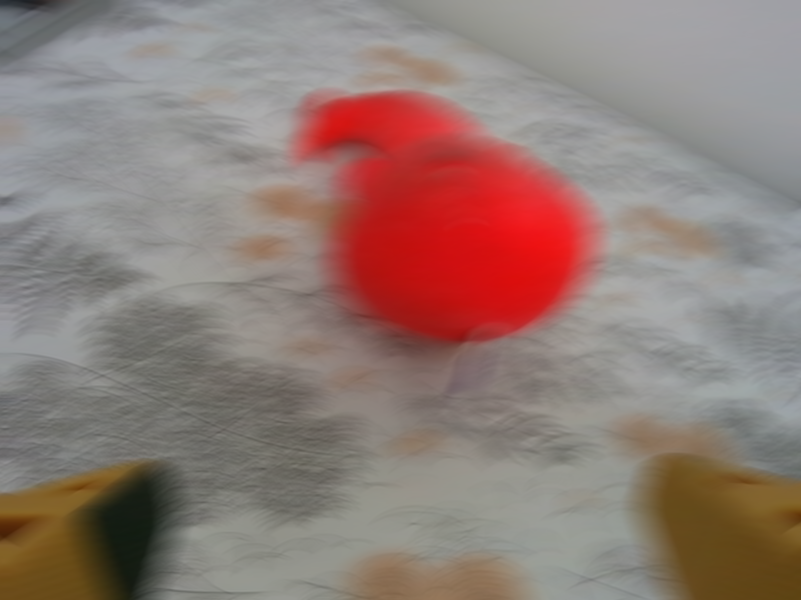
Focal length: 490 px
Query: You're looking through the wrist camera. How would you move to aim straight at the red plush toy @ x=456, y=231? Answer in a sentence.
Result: You'd go 2.3 cm to the right and 0.8 cm up.
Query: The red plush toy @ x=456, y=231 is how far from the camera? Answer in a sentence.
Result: The depth is 21.1 cm.
